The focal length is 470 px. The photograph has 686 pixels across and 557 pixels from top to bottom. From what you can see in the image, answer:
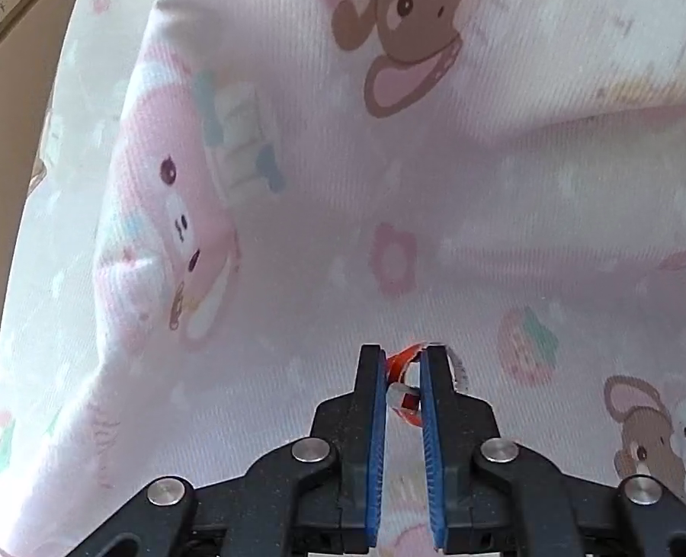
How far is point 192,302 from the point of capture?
0.141 meters

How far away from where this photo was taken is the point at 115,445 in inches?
5.12

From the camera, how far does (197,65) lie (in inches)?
4.50

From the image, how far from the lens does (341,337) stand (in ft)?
0.549

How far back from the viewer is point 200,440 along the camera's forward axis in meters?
0.152

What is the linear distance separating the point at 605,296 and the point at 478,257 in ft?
0.193

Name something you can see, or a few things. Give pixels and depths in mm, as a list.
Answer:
- small red-and-white scrap [405, 384]: 123 mm

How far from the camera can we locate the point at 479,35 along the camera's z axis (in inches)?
4.76

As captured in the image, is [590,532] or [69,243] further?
[69,243]

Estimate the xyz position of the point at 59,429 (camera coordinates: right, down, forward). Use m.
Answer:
(-0.082, 0.044, 0.111)

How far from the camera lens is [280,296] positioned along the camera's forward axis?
6.36 inches

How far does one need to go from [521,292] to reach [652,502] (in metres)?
0.125

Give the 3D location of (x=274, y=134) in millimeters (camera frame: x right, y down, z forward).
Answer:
(-21, -43, 136)

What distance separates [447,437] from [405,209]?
0.097 metres

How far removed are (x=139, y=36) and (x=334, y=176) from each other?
10.2 cm

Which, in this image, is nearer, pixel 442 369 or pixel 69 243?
pixel 442 369

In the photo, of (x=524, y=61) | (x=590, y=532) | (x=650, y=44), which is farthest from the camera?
(x=524, y=61)

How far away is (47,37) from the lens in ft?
1.009
